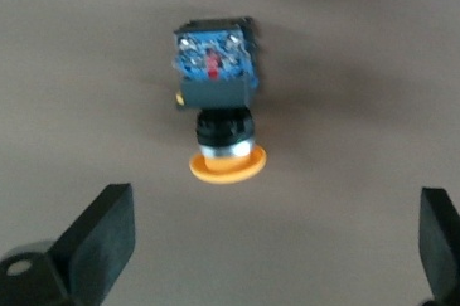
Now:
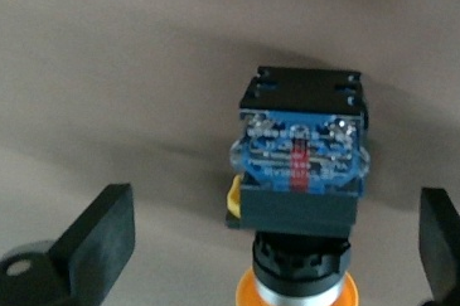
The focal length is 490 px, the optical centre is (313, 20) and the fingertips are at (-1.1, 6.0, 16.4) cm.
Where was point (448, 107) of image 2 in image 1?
[308, 33]
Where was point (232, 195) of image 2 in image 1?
[177, 92]
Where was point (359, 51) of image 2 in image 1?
[249, 4]
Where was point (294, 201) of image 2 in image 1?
[212, 87]
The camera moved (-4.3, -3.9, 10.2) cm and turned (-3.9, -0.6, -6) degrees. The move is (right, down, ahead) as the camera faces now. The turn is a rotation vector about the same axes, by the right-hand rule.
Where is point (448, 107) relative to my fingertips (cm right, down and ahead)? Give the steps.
In image 1: (308, 33)
Lens distortion: small
Corrected for the turn = (308, 33) rotated by (3.9, 0.6, 6) degrees = (314, -1)
Shift in x = 314 - 448 = -134 px
Pixels from centre = 314 - 313 = 1 px
Depth = (focal length · move right - pixels from centre · move ahead) / shift = (490 · (-4.3) - 1 · 10.2) / (-134) = (-2107 - 10.2) / (-134) = -2117.2 / (-134) = 15.8 cm
Right of the camera = (x - centre x) · depth / focal length = (448 - 313) · 15.8 / 490 = 4.4 cm
Down from the camera = (y - centre y) · depth / focal length = (107 - 20) · 15.8 / 490 = 2.8 cm
From the fingertips = (right, down, depth) - fingertips = (4.4, 2.8, 15.8) - (-1.1, 6.0, 16.4) = (5.5, -3.2, -0.6) cm
Between the fingers? no
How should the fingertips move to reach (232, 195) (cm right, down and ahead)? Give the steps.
In image 1: (177, 92)
Lens distortion: small
Corrected for the turn = (177, 92) rotated by (3.9, 0.6, 6) degrees = (178, 44)
Shift in y = 44 - 195 = -151 px
Pixels from centre = 44 - 20 = 24 px
Depth = (focal length · move down - pixels from centre · move ahead) / shift = (490 · (-3.9) - 24 · 10.2) / (-151) = (-1911 - 244.8) / (-151) = -2155.8 / (-151) = 14.3 cm
Right of the camera = (x - centre x) · depth / focal length = (232 - 313) · 14.3 / 490 = -2.4 cm
Down from the camera = (y - centre y) · depth / focal length = (195 - 20) · 14.3 / 490 = 5.1 cm
From the fingertips = (right, down, depth) - fingertips = (-2.4, 5.1, 14.3) - (-1.1, 6.0, 16.4) = (-1.3, -0.9, -2.1) cm
Between the fingers? maybe
